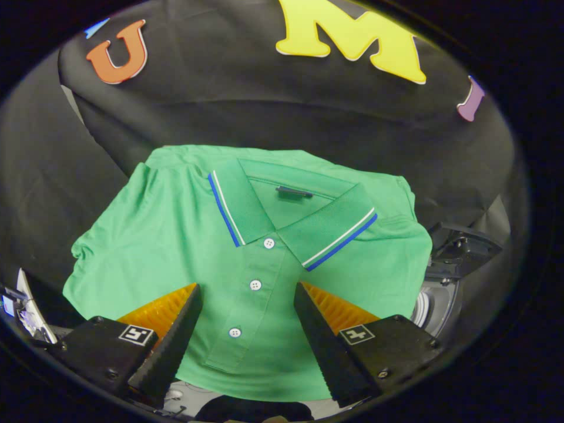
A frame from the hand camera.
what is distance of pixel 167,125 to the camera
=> 569 millimeters
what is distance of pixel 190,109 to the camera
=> 513 millimeters
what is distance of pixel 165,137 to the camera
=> 619 millimeters
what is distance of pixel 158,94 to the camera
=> 438 millimeters
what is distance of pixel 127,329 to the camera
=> 49 millimeters
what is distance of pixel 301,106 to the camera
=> 490 millimeters
